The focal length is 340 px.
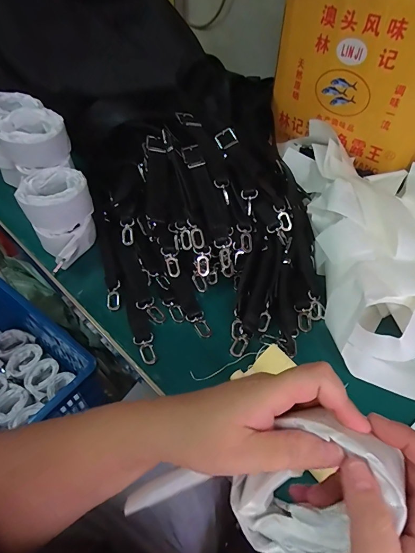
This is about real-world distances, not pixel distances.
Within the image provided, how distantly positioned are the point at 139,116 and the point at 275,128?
0.949 feet

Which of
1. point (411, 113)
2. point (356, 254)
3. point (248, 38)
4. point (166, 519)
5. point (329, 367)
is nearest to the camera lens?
point (329, 367)

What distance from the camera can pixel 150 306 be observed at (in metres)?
0.475

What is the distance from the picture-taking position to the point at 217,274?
0.507 m

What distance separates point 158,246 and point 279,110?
0.429 meters

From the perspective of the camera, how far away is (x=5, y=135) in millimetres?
520

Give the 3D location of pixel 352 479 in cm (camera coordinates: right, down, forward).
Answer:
(7.9, 11.0, 18.4)

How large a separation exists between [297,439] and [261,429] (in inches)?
0.84

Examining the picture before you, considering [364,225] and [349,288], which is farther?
[364,225]

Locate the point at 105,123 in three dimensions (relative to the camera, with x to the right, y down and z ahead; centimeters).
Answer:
(-18.7, -27.9, 62.5)

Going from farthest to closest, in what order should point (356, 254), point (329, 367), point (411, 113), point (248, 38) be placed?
point (248, 38), point (411, 113), point (356, 254), point (329, 367)

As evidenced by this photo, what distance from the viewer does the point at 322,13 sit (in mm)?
552

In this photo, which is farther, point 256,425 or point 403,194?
point 403,194

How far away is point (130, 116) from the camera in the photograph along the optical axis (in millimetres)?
627

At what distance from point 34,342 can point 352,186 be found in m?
1.011

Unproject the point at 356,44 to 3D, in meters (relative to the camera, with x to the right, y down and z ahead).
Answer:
(0.237, -0.369, 0.544)

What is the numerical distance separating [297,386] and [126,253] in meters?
0.381

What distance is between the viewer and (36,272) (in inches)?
43.62

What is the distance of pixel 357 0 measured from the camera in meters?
0.509

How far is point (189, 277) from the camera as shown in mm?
490

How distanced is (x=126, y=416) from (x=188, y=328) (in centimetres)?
22.0

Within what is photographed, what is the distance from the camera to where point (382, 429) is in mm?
198

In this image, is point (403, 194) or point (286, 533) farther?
point (403, 194)
